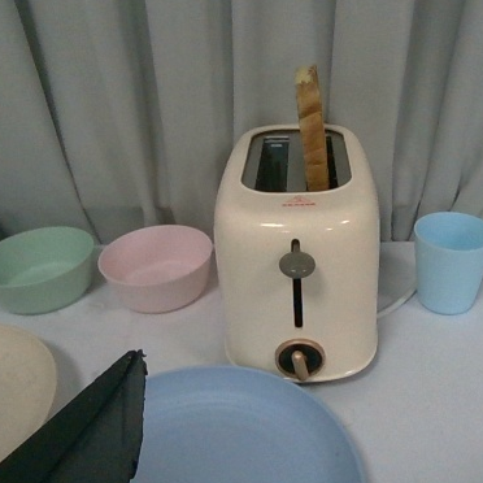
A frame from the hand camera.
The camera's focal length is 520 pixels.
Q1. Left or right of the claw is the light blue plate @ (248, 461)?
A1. Left

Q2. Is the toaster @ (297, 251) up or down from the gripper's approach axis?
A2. Down

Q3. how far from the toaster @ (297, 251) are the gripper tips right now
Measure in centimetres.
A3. 25.8 centimetres

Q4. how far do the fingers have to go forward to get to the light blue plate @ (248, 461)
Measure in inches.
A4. 6.4 inches

